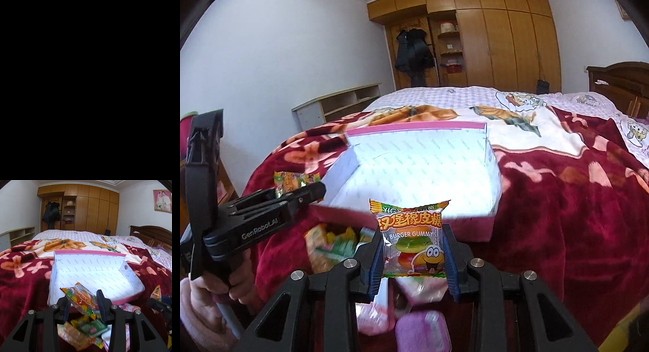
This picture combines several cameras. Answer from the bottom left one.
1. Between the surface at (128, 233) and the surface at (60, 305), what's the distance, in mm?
I'd say 2691 millimeters.
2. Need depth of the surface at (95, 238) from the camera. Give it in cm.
Maybe 91.7 centimeters.
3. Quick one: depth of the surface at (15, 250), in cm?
Depth: 30.7 centimeters.
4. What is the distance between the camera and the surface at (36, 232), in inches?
It's 96.6 inches away.
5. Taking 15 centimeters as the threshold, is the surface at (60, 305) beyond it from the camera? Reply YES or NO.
NO
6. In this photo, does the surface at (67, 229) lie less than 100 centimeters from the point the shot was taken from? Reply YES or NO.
NO
